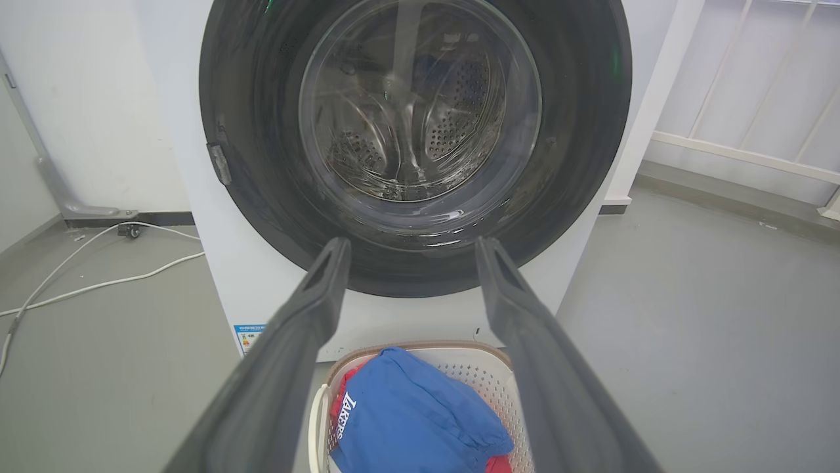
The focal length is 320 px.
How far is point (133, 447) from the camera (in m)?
0.503
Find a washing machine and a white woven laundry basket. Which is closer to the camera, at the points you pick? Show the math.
Washing machine: pixel (401, 81), depth: about 40.8 cm
White woven laundry basket: pixel (470, 362), depth: about 55.2 cm
Depths: 40.8 < 55.2
Closer: washing machine
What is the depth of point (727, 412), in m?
0.611
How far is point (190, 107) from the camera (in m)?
0.360
